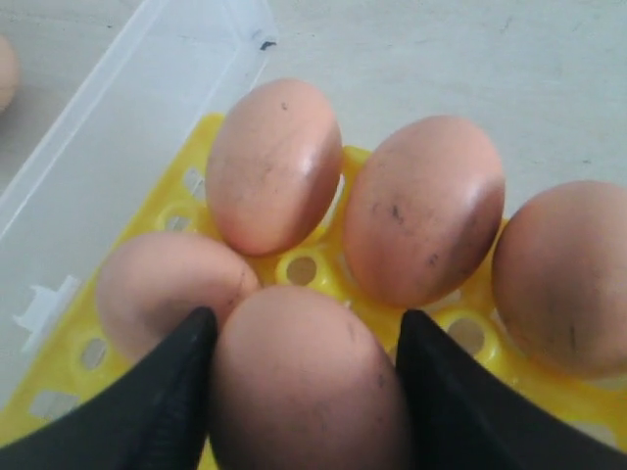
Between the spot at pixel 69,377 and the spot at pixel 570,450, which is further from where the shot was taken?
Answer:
The spot at pixel 69,377 is further away.
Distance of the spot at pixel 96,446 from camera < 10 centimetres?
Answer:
Yes
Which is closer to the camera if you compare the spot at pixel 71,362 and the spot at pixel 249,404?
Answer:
The nearer one is the spot at pixel 249,404.
